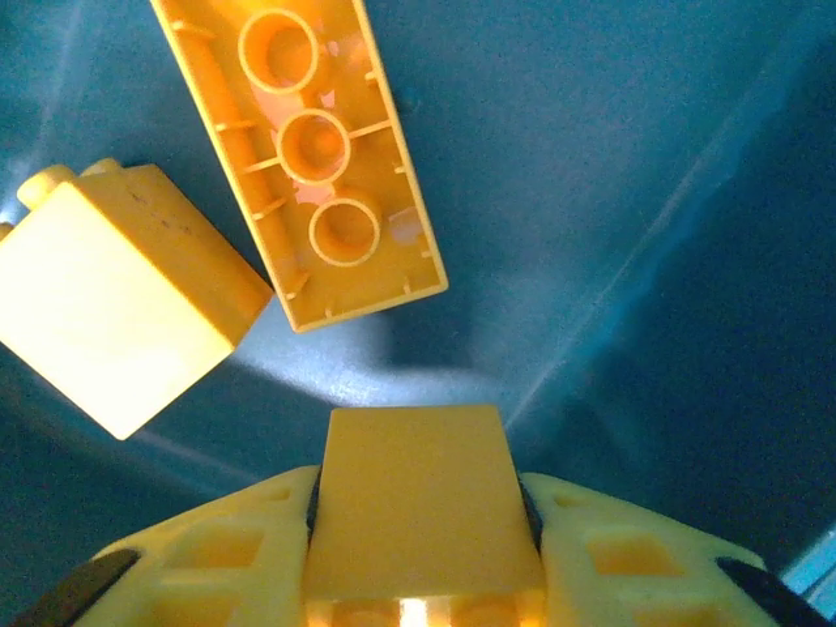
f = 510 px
In the pointing direction, the distance still to close between the jaws and the dark teal plastic tub @ column 627, row 197 is 4.8 cm.
The z-distance from the camera to the small orange-yellow plastic brick @ column 412, row 476 is 8.3 cm.
Viewed through the wrist-mounted camera, the small orange-yellow plastic brick @ column 412, row 476 is displaced vertically from the gripper's boresight by 1.1 cm up.
